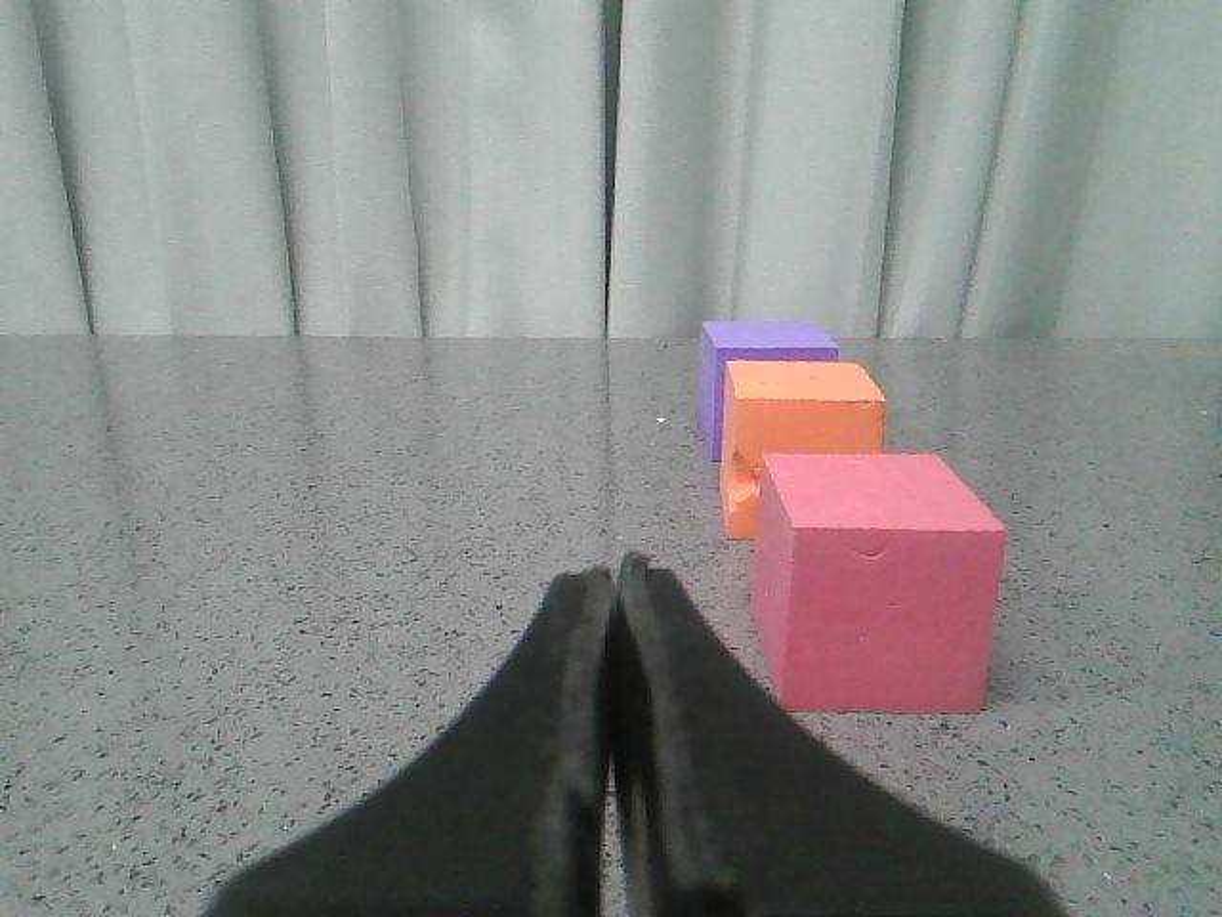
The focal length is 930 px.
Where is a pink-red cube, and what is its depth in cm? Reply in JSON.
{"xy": [881, 553], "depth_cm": 26.2}
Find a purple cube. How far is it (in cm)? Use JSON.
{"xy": [728, 342], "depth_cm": 46.5}
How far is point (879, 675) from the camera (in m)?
0.276
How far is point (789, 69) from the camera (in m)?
0.671
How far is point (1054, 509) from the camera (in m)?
0.420
